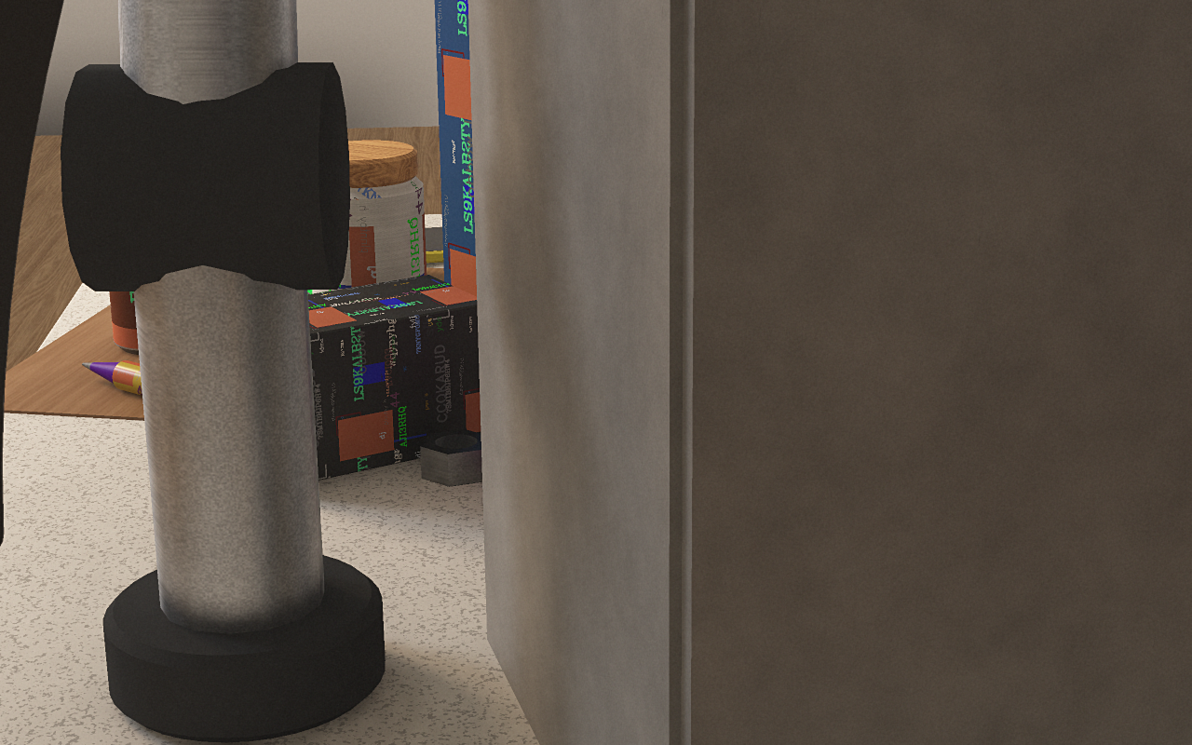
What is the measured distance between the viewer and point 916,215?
0.504 metres

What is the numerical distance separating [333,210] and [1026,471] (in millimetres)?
278

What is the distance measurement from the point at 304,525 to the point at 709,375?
27.1cm

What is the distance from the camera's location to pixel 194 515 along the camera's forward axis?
710mm

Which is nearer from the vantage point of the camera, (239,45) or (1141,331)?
(1141,331)

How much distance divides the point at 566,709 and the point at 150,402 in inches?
7.40

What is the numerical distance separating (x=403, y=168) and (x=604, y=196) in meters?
0.509

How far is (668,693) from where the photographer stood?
21.14 inches

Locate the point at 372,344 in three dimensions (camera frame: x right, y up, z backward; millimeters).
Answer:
(-109, 14, -960)

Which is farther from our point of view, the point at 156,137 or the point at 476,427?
the point at 476,427

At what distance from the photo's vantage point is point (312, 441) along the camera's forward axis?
0.729 metres

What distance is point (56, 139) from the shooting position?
5.564 metres

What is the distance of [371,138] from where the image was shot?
18.144ft

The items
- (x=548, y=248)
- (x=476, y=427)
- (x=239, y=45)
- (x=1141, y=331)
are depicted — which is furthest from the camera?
(x=476, y=427)

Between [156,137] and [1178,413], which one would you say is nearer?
[1178,413]

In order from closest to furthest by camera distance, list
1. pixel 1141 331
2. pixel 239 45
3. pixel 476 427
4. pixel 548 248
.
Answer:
pixel 1141 331 < pixel 548 248 < pixel 239 45 < pixel 476 427

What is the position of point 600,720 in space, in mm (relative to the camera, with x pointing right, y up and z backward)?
(1, -109, -617)

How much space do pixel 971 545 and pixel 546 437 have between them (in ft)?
0.559

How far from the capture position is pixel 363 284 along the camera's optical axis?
3.459 ft

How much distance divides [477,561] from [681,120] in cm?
41.7

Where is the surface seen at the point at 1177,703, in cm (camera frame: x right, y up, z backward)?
(16.9, -9.6, -57.2)

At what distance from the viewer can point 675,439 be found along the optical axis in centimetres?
51.4

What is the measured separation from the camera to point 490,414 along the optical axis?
29.41 inches
